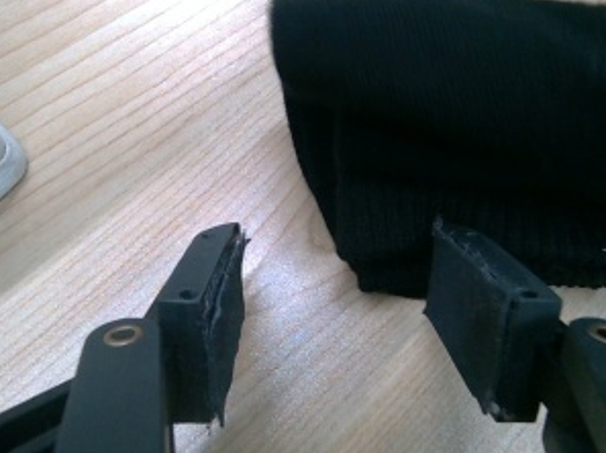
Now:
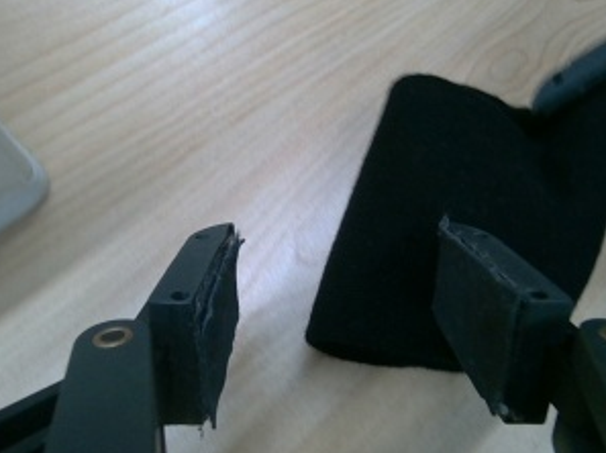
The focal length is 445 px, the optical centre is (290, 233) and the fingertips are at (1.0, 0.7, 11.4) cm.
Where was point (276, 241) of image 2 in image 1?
[285, 223]
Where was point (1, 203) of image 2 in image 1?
out of view
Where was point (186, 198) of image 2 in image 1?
[182, 176]
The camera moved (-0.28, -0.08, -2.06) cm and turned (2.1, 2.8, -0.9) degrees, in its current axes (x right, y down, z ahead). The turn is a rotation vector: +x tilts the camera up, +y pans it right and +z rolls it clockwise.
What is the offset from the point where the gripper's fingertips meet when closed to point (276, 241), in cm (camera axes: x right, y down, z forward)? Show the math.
In image 1: (285, 223)
Lens distortion: small
With the camera's turn undone = (285, 223) rotated by (-2.1, -2.8, 0.9) degrees = (263, 239)
Parallax in x = 263 - 276 = -13 px
Pixels from centre = 263 - 290 = -27 px
Depth = (focal length * move right - pixels from centre * move ahead) / parallax = (445 * (-0.28) - (-27) * (-2.06)) / (-13) = (-124.6 - 55.62) / (-13) = -180.22 / (-13) = 13.9 cm
Right of the camera = (x - centre x) * depth / focal length = (276 - 290) * 13.9 / 445 = -0.4 cm
Down from the camera = (y - centre y) * depth / focal length = (241 - 233) * 13.9 / 445 = 0.2 cm
From the fingertips = (right, down, depth) - fingertips = (-0.4, 0.2, 13.9) - (1.0, 0.7, 11.4) = (-1.4, -0.5, 2.5) cm
Is that point where the fingertips would close? no
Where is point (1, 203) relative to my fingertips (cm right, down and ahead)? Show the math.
In image 1: out of view, so can't triangulate
Depth ~ 13.3 cm
Right of the camera = (x - centre x) * depth / focal length = (1 - 290) * 13.3 / 445 = -8.6 cm
Down from the camera = (y - centre y) * depth / focal length = (203 - 233) * 13.3 / 445 = -0.9 cm
From the fingertips = (right, down, depth) - fingertips = (-8.6, -0.9, 13.3) - (1.0, 0.7, 11.4) = (-9.6, -1.6, 1.9) cm
Is that point where the fingertips would close? no
